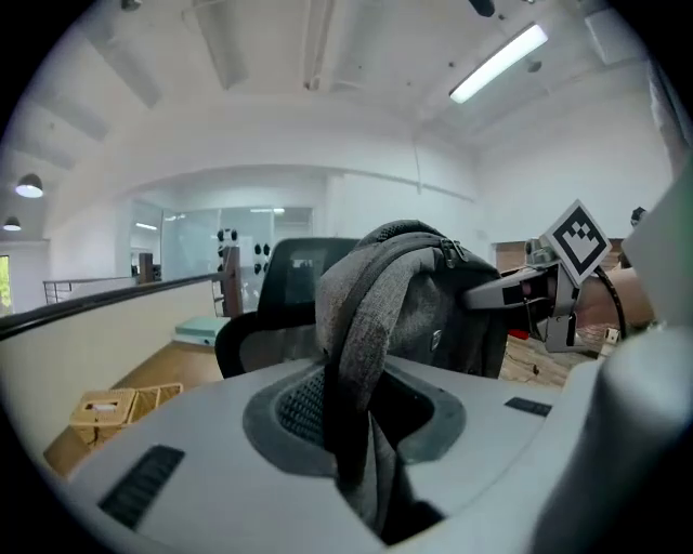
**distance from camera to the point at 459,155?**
205.2 cm

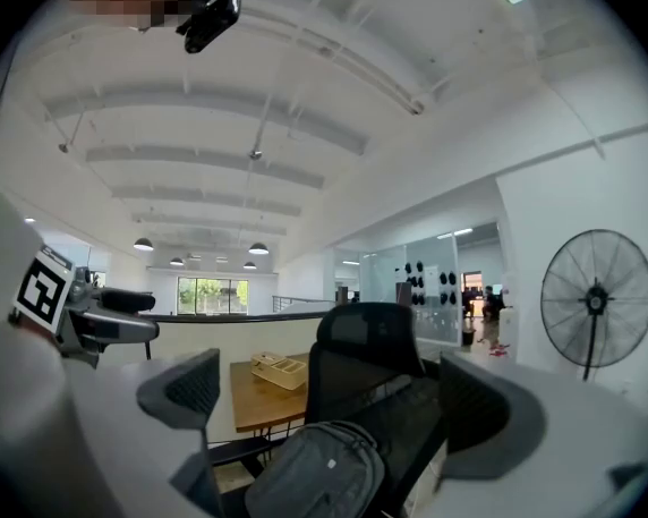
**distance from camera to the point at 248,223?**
546.0 cm

